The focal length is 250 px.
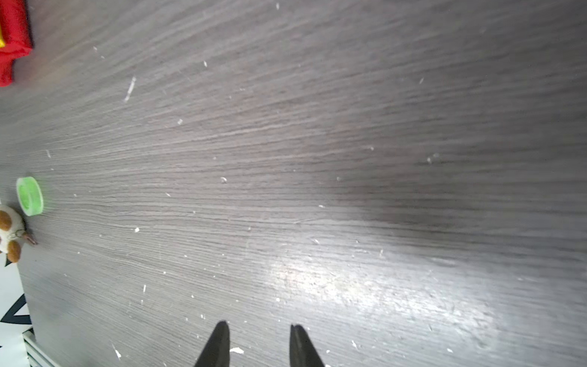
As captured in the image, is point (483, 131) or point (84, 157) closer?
point (483, 131)

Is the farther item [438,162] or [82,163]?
[82,163]

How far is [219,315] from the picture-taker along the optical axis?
0.622 ft

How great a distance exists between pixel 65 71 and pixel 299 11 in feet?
0.826

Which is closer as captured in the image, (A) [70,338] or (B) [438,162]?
(B) [438,162]

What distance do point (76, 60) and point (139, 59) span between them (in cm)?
9.6

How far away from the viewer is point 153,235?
20.9 cm

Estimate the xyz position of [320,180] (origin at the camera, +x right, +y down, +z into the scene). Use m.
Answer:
(0.013, -0.001, 0.141)

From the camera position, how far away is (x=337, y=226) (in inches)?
5.54

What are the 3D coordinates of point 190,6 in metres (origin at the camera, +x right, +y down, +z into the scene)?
(-0.066, -0.106, 0.157)

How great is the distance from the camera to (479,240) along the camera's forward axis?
117mm

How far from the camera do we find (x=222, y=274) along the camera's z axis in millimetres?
182

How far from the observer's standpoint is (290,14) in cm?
13.4

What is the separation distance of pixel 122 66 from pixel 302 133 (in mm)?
165

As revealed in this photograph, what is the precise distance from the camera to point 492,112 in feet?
0.358

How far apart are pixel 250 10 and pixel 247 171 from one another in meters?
0.085

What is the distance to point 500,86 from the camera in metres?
0.107

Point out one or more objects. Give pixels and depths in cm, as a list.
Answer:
- plush toy (2, 230): 30.8 cm
- red shorts (11, 24): 22.9 cm
